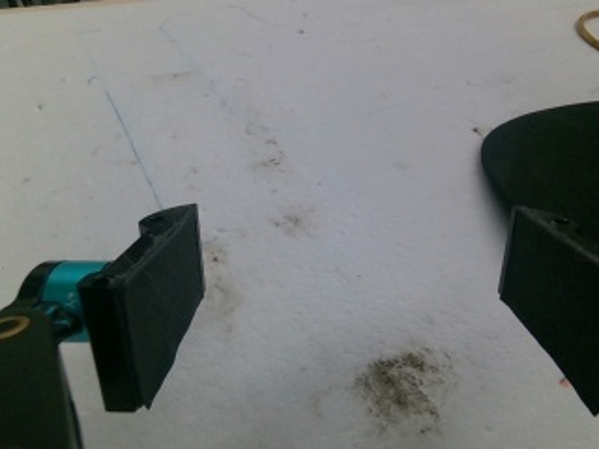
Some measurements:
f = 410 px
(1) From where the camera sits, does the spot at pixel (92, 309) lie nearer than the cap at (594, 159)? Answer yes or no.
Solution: Yes.
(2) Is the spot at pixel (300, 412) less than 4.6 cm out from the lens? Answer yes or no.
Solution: No.
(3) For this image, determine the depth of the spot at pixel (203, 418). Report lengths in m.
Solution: 0.111 m.
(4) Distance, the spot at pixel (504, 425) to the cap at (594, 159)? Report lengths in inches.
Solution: 6.2 in.
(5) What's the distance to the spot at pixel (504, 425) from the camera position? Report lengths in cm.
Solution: 11.4 cm.
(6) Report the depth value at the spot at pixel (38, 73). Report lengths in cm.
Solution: 24.0 cm.
